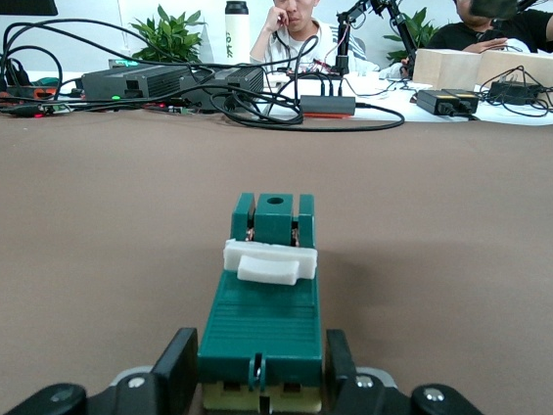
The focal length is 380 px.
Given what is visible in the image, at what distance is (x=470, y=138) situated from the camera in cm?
51.4

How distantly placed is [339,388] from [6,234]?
0.259 meters

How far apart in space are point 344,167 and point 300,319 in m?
0.274

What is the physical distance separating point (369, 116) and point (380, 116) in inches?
0.69

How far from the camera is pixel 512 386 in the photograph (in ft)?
0.484

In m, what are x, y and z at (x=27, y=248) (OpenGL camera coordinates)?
(-0.162, -0.027, -0.251)

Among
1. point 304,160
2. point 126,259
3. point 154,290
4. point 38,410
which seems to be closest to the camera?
point 38,410

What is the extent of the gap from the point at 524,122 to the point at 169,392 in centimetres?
70.2

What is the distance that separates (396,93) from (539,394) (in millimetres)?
852

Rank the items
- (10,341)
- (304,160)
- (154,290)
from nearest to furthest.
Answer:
1. (10,341)
2. (154,290)
3. (304,160)

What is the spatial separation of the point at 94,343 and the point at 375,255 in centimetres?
16.4

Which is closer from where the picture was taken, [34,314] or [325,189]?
[34,314]

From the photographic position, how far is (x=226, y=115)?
2.064 feet

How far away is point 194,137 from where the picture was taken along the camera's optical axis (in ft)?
1.657

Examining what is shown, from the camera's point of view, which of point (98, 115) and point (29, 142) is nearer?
point (29, 142)

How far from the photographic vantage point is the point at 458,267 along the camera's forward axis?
22.7 centimetres

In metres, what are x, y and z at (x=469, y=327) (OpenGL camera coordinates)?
(0.095, -0.059, -0.179)

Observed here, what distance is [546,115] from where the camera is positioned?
2.272ft

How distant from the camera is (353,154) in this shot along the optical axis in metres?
0.440

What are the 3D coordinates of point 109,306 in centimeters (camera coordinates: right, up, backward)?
(-8.6, -5.2, -19.7)

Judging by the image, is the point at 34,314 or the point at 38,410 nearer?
the point at 38,410

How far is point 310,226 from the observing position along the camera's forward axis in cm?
18.5

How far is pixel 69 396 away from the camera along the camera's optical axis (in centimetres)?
10.5
